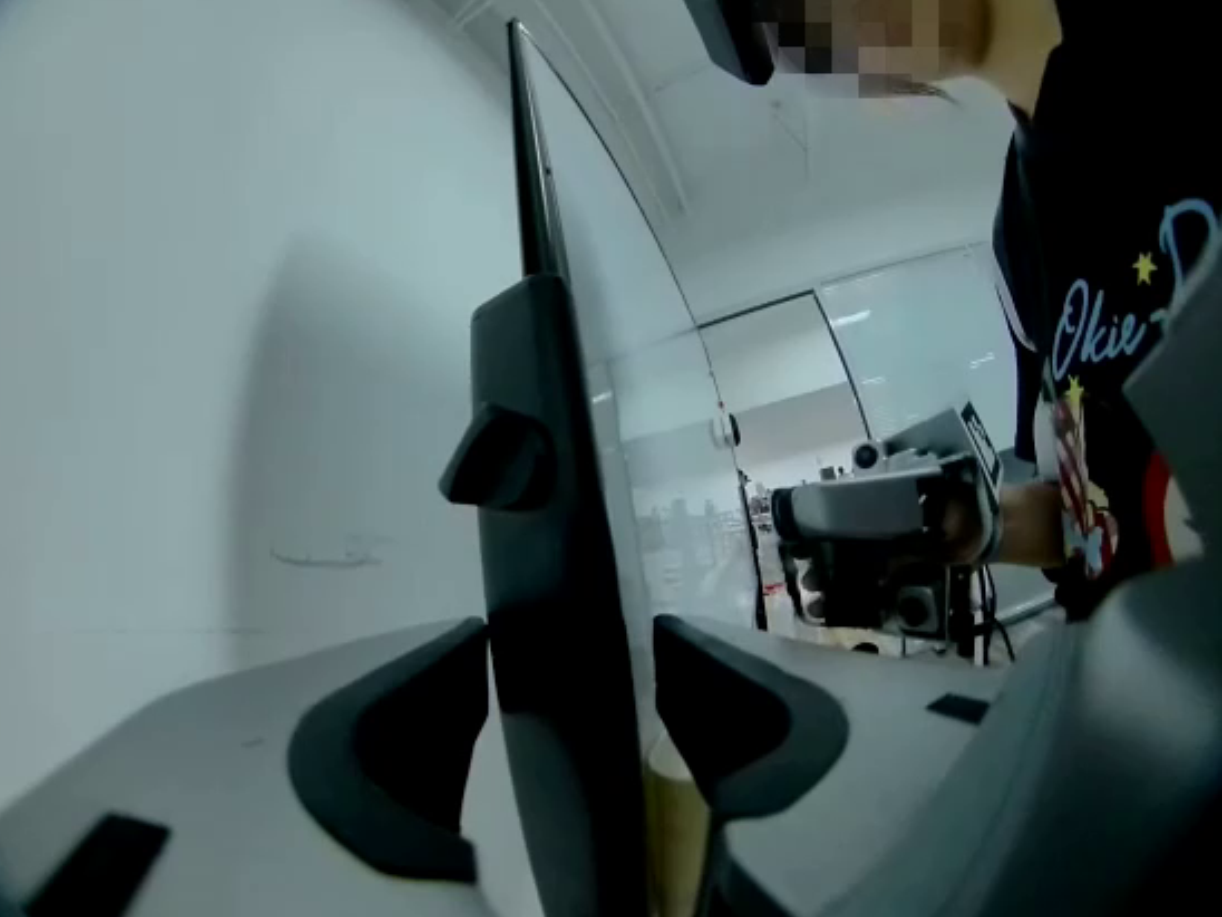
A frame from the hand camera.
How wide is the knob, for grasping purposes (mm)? 29
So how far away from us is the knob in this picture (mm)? 94
